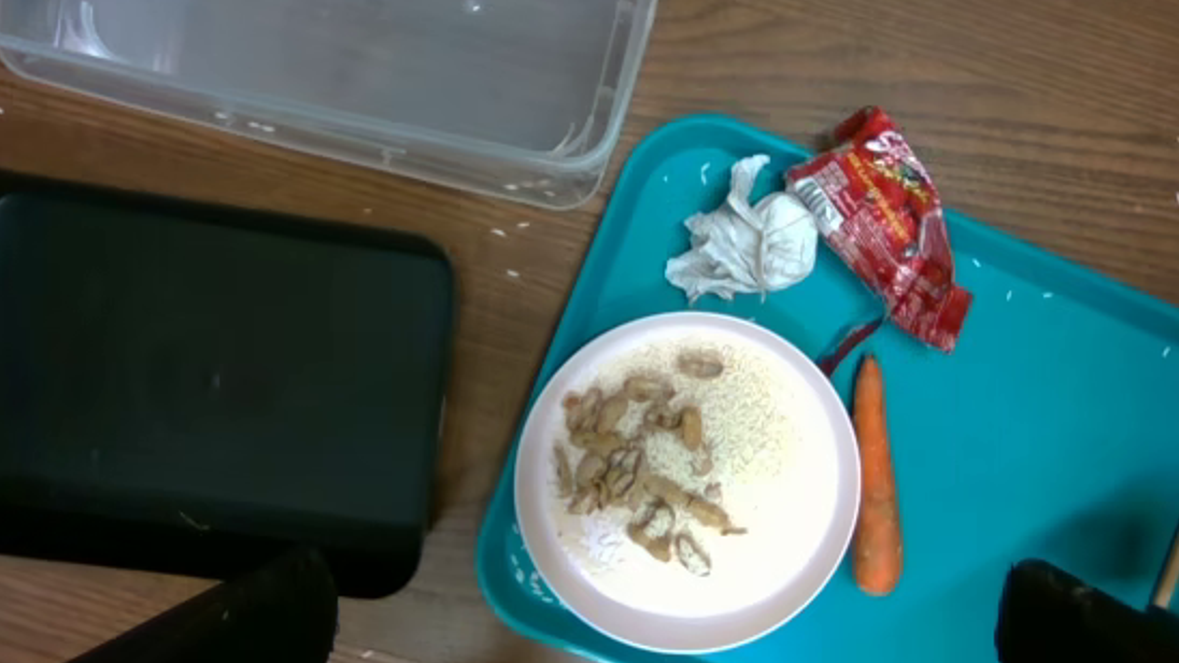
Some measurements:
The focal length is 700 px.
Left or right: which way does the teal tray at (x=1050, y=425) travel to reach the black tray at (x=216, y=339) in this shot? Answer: left
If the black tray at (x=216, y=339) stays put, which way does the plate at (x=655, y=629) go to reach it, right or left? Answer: left
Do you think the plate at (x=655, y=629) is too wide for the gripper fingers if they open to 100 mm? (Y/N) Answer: Y
